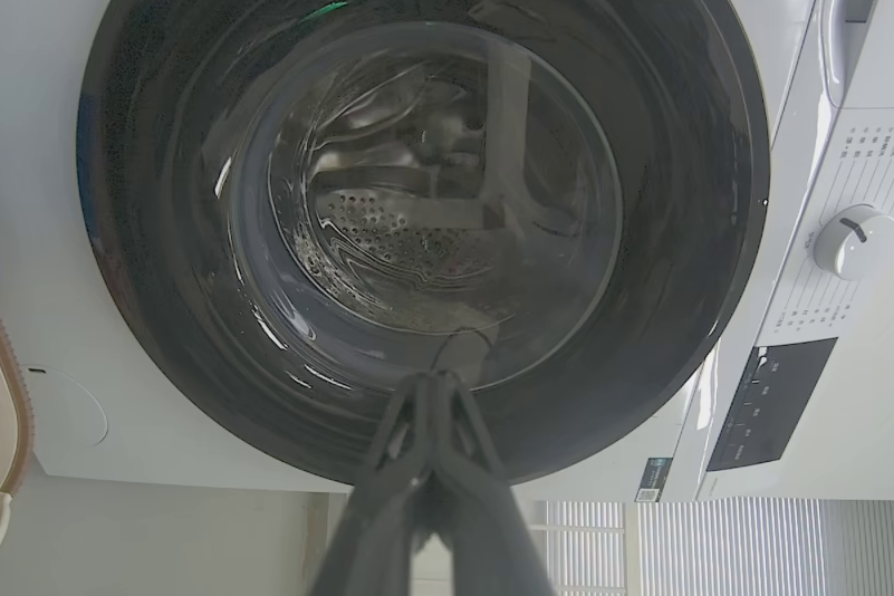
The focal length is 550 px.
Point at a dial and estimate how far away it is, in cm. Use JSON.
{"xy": [853, 241], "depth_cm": 43.4}
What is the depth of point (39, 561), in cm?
67.5
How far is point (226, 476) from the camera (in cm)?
61.2
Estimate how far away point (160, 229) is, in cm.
41.9
